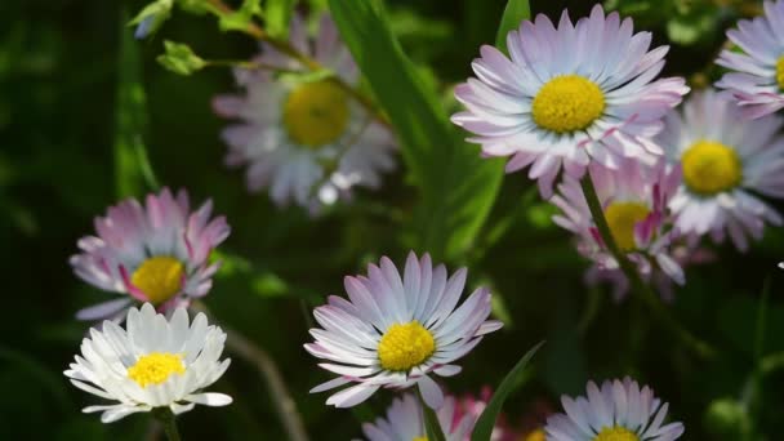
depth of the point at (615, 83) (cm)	20
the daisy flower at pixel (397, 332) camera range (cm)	18
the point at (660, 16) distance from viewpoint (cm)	22
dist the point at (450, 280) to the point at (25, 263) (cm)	11
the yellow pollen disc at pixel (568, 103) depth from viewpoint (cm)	20
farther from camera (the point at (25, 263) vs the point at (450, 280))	point at (25, 263)
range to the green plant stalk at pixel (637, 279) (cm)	20
